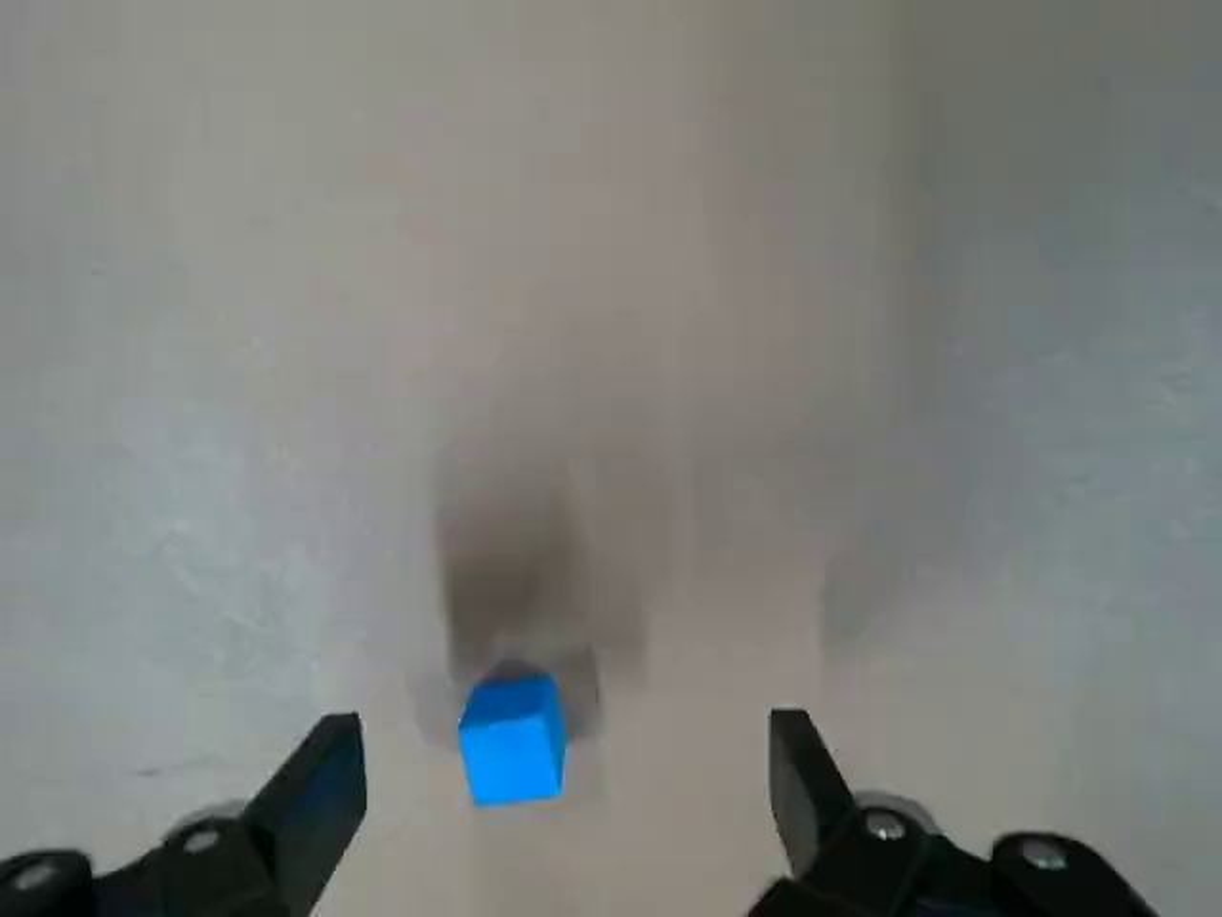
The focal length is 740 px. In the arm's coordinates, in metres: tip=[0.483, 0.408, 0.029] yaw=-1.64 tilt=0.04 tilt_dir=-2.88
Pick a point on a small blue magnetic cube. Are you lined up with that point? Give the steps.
Small blue magnetic cube: at (510, 730)
Spot straight below the gripper: (577, 672)
Error right in the picture ≈ -0.013 m
Error up in the picture ≈ -0.003 m
Picture right, in the arm's axes = (cos(yaw), sin(yaw)) = (cos(-1.64), sin(-1.64)) = (-0.069, -0.998)
Picture up, in the arm's axes = (-sin(yaw), cos(yaw)) = (0.998, -0.069)
Move = error right · picture right + error up · picture up = -0.013 · (-0.069, -0.998) + (-0.003) · (0.998, -0.069) = (-0.002, 0.013) m
New position = tip + move = (0.483, 0.408) + (-0.002, 0.013) = (0.481, 0.421) m
Distance to move = √((-0.002)² + 0.013²) = 0.013 m
Lined up (within 0.02 m)? 0.013 < 0.02, so yes
